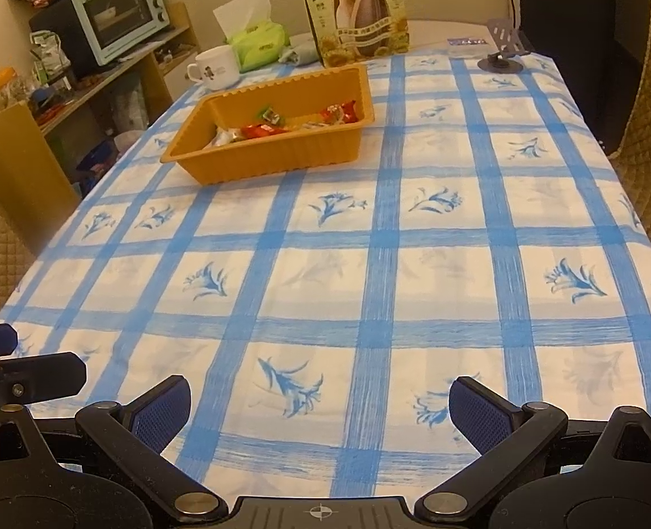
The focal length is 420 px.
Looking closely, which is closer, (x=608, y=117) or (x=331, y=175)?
(x=331, y=175)

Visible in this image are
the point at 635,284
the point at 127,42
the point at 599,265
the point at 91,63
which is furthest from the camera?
the point at 127,42

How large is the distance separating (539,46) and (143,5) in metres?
1.401

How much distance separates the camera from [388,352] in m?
0.329

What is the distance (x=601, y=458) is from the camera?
6.0 cm

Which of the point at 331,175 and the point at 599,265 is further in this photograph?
the point at 331,175

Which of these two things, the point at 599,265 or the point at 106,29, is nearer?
the point at 599,265

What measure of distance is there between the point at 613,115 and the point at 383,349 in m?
1.223

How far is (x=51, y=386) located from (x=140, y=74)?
1524 millimetres

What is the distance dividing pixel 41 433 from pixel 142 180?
63.0 centimetres

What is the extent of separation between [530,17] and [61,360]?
1274 mm

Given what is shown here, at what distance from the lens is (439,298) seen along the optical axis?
0.355m

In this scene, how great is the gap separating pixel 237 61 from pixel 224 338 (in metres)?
0.708

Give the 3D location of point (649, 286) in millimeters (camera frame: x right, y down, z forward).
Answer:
(301, 17, 310)

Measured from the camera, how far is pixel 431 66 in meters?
0.727

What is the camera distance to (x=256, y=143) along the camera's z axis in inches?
19.16

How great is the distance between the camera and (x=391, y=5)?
0.729m

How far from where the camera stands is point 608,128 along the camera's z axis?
107.0cm

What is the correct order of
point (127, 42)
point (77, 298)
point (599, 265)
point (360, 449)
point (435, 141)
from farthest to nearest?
point (127, 42), point (435, 141), point (77, 298), point (599, 265), point (360, 449)

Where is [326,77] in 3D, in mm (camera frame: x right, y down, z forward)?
(2, -290, 615)

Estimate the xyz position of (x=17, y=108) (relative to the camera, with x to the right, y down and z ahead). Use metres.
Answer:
(-0.795, -0.413, 0.833)

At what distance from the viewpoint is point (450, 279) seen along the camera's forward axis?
366 millimetres

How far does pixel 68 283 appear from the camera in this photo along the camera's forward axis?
0.481 meters
